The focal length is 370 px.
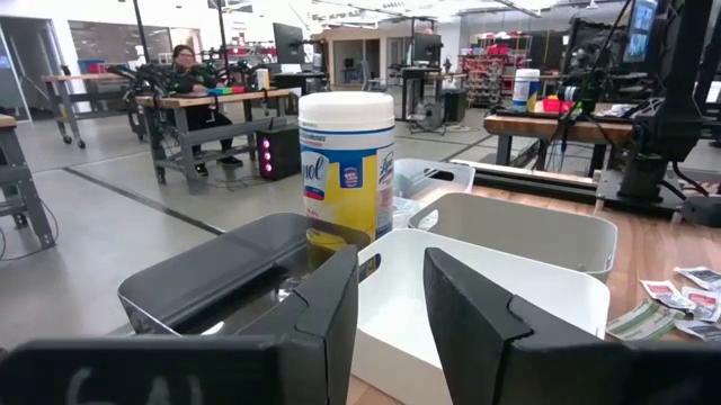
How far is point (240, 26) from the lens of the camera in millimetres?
4776

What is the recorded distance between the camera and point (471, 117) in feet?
18.439

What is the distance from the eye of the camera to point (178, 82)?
3.118 m

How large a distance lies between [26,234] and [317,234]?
2985 mm

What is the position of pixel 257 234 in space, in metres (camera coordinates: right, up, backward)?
(-0.116, -0.031, -0.401)

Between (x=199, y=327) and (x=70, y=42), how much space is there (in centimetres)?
632.5

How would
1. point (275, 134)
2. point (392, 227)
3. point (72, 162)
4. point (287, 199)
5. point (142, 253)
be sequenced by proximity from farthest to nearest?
1. point (72, 162)
2. point (275, 134)
3. point (287, 199)
4. point (142, 253)
5. point (392, 227)

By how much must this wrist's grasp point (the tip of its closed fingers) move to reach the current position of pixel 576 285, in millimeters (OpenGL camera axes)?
(166, -46, -189)

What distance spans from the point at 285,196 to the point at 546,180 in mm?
2555

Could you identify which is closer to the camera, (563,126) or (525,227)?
(525,227)

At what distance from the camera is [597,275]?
30.3 centimetres

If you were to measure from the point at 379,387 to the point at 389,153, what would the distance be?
0.230 m

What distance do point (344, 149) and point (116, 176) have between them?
4108 mm

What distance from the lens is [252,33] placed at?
4830 mm

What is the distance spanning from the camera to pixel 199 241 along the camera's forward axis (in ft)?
7.660

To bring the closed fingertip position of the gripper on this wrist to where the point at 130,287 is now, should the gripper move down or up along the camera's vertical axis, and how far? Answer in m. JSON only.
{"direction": "down", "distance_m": 0.047}

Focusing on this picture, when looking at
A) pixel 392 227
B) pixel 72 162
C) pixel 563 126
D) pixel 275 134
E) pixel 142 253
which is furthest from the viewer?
pixel 72 162

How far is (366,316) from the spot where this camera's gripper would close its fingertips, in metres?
0.270

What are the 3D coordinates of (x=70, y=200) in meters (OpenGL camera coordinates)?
(-2.432, 0.047, -3.005)

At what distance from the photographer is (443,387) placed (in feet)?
0.798

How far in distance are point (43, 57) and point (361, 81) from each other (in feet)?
14.357

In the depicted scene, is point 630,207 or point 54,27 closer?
point 630,207

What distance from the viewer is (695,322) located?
0.355 metres

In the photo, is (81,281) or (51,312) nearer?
(51,312)

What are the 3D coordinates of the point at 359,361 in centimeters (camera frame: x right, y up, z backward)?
(-0.2, -12.3, -28.9)

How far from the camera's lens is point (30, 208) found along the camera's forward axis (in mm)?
2178

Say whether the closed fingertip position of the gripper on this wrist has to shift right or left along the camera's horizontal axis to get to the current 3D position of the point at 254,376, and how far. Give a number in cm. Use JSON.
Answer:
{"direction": "left", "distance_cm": 2.0}
